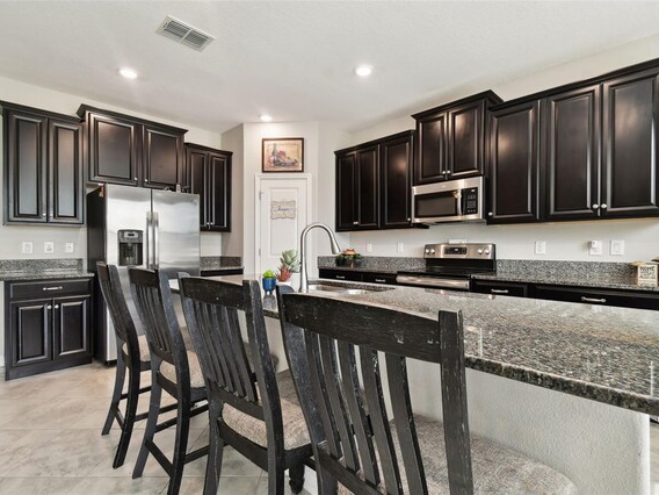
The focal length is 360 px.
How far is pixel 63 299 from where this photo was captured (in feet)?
11.0

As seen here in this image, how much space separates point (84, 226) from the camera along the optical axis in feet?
12.7

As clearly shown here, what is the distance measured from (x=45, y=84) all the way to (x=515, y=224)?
484cm

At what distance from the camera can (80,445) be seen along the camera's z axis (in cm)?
209

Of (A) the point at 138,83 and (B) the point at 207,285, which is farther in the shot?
(A) the point at 138,83

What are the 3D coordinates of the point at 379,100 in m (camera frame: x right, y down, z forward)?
(0.57, -1.66, 4.04)

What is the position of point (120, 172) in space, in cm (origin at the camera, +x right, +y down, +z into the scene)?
(-227, -81, 388)

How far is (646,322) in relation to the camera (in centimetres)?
115

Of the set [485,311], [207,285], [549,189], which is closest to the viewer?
[207,285]

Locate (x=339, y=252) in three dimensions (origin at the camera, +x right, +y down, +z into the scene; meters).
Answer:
(0.05, 0.03, 1.81)

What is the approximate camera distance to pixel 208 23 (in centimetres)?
264

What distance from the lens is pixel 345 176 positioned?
475cm

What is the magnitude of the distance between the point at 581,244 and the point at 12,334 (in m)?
4.96

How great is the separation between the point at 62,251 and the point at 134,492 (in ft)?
10.0

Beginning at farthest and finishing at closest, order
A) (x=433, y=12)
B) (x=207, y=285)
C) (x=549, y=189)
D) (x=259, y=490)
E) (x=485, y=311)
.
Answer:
(x=549, y=189) → (x=433, y=12) → (x=259, y=490) → (x=485, y=311) → (x=207, y=285)

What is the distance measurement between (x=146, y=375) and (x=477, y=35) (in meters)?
3.94

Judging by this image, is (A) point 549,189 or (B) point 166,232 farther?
(B) point 166,232

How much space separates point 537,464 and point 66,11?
3584mm

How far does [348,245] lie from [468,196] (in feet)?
6.75

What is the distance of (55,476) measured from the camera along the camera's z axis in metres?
1.81

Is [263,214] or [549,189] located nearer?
[549,189]

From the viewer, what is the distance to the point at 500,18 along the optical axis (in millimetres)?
2535

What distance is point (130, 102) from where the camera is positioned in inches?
161
